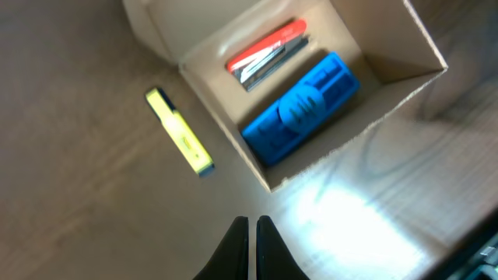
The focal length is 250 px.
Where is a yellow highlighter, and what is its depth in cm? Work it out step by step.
Position in the image: (179, 131)
Opposite edges: (150, 90), (208, 173)
Size in pixels = √((208 - 150)² + (173 - 90)²) = 101 px
Actual size ≈ 12.4 cm
Distance = focal length · actual size / size in pixels = 250 · 12.4 / 101 = 30.7 cm
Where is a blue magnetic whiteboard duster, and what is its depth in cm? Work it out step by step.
Position in the image: (278, 129)
Opposite edges: (286, 92), (316, 127)
Size in pixels = √((316 - 286)² + (127 - 92)²) = 46 px
Actual size ≈ 5.3 cm
Distance = focal length · actual size / size in pixels = 250 · 5.3 / 46 = 28.8 cm
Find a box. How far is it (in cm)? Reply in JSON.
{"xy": [198, 31], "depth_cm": 30.5}
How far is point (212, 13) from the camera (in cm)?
30.5
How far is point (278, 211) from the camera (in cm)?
32.5
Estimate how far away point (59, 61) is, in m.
0.307
